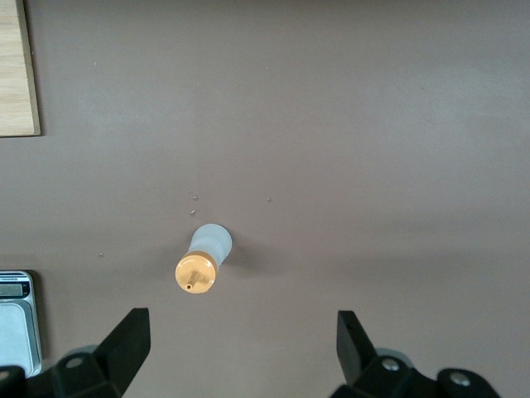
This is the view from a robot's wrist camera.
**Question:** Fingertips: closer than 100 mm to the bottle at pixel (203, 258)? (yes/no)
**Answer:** No

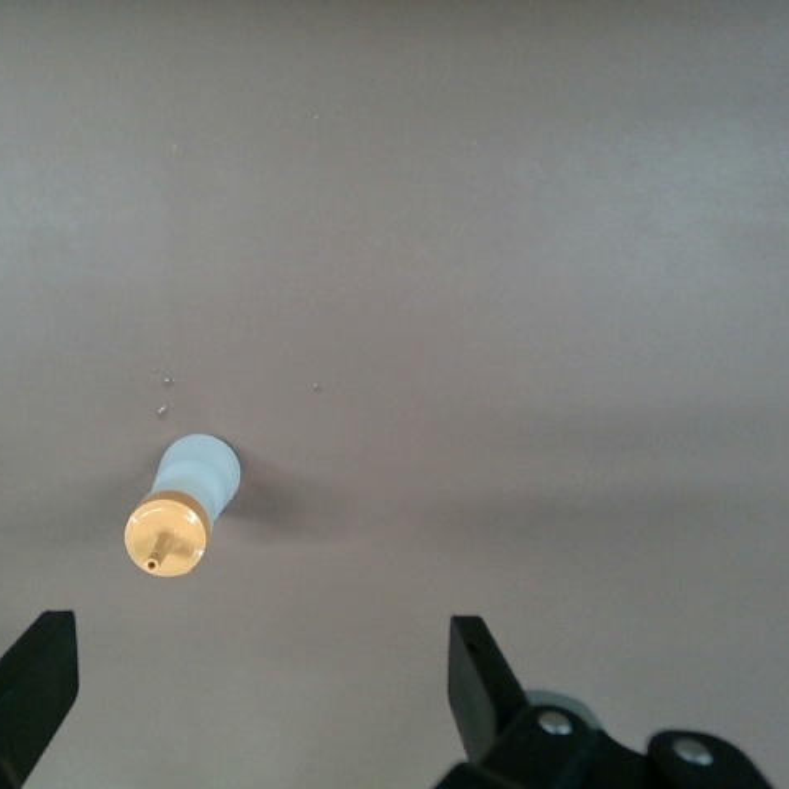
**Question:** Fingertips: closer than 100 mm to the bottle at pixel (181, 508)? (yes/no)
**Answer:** No

